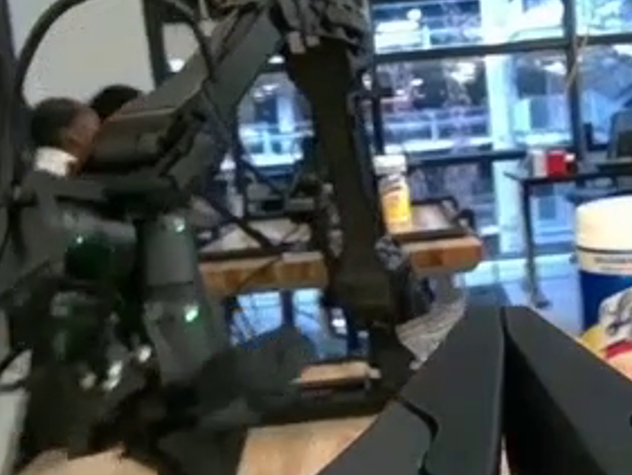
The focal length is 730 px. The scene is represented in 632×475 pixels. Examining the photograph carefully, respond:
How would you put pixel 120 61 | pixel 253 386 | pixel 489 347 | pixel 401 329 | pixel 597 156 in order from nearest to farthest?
pixel 489 347 < pixel 253 386 < pixel 401 329 < pixel 120 61 < pixel 597 156

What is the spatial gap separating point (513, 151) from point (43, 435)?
4032 mm

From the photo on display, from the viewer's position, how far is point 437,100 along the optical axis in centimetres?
449.8

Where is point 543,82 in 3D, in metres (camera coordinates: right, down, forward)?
(1.414, -0.970, 4.410)

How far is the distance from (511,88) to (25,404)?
410.3cm

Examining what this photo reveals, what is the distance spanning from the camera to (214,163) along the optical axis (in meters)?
0.50

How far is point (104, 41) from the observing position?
3.85m

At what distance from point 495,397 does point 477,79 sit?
4.60 m

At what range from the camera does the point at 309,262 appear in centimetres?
175.3

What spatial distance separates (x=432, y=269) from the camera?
1688mm

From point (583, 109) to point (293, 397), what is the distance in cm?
410.8

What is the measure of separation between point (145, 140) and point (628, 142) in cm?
400.4

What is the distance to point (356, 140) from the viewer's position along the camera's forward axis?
69.0 centimetres

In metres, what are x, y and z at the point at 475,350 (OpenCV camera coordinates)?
(0.019, 0.013, 0.087)

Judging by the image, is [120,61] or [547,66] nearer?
[120,61]

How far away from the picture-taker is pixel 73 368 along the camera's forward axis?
432 millimetres

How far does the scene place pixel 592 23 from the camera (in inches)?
170.49

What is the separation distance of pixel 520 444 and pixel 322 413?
69.9 centimetres

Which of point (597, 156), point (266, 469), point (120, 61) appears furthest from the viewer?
point (597, 156)

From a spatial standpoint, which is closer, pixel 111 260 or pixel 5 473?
pixel 111 260

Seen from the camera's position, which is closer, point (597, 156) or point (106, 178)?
point (106, 178)

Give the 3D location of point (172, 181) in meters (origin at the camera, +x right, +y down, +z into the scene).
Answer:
(-0.086, -0.035, 0.471)

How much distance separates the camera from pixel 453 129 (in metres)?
4.50
